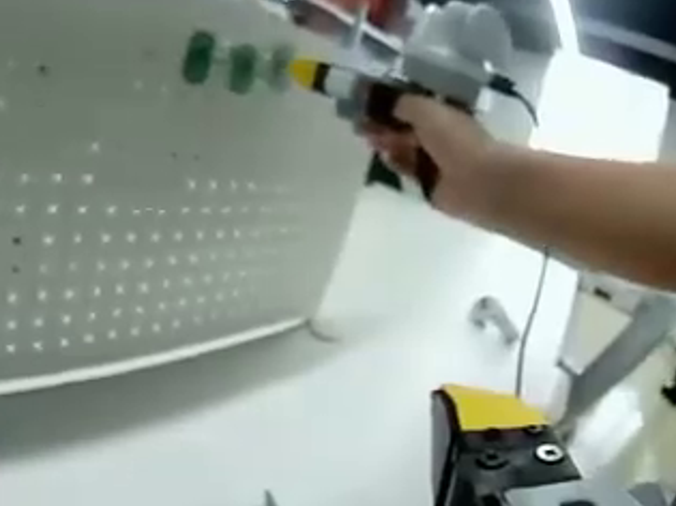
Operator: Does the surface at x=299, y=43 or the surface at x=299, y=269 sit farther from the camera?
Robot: The surface at x=299, y=269.
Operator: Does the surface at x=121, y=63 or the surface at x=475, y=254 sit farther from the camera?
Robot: The surface at x=475, y=254.
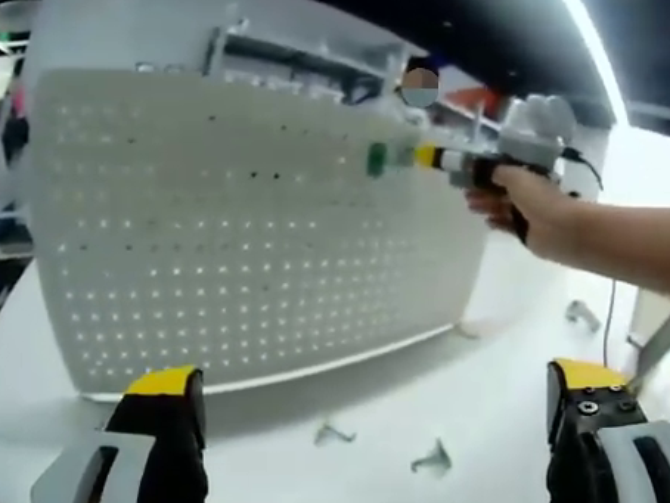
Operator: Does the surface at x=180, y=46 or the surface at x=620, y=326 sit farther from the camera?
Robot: The surface at x=180, y=46.
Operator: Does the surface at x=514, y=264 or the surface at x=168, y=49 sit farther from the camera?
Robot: The surface at x=168, y=49.
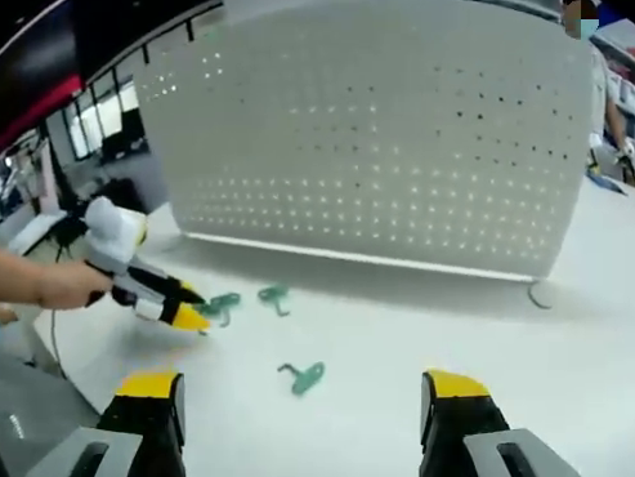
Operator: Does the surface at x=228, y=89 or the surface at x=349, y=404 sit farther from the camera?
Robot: The surface at x=228, y=89.
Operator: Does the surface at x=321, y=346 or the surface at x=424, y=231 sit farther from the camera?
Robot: The surface at x=424, y=231.
